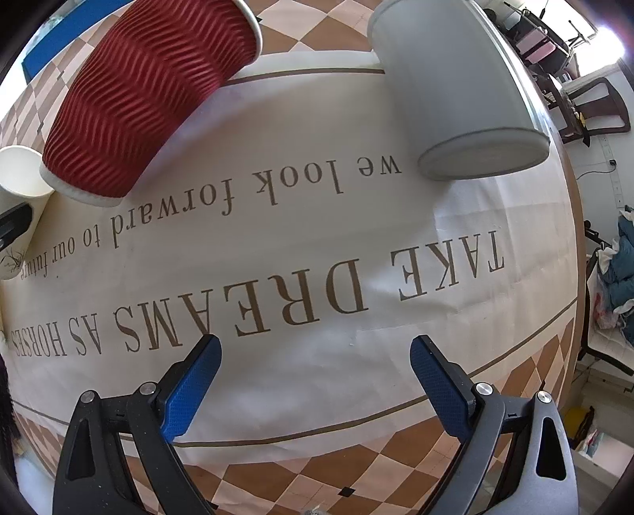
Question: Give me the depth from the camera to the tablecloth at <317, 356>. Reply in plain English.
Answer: Measured from the camera, the tablecloth at <317, 356> is 142 mm away.

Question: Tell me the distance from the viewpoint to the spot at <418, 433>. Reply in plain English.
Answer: The range from the camera to the spot at <418, 433> is 156 mm.

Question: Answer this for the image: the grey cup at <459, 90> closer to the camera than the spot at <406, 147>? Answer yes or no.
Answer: yes

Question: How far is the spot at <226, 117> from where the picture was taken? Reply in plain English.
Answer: The camera sees the spot at <226, 117> at a depth of 128 mm.

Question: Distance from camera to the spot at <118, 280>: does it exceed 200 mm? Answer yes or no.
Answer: no

